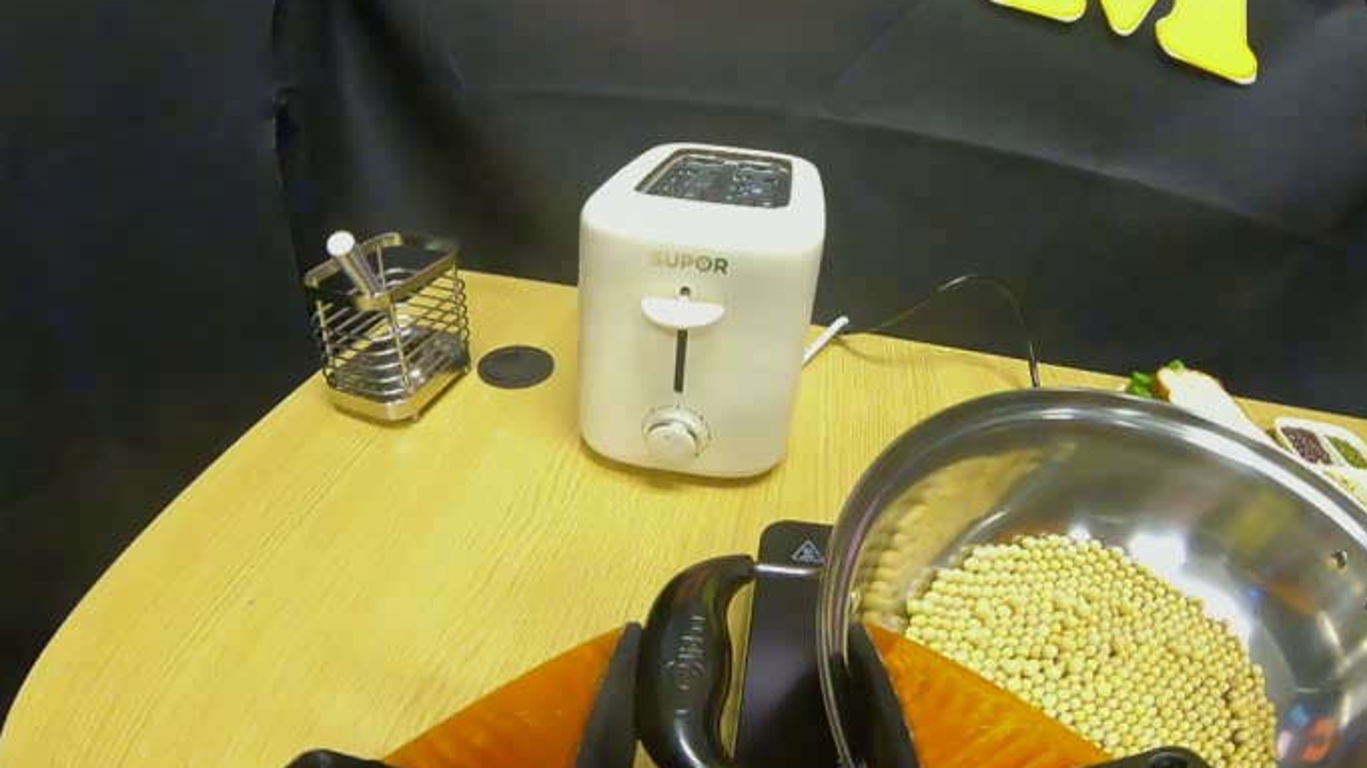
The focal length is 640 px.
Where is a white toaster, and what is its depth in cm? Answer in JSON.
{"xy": [702, 223], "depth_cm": 28.2}
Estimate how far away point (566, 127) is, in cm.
54.0
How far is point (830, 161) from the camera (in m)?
0.580
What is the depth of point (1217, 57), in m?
0.496
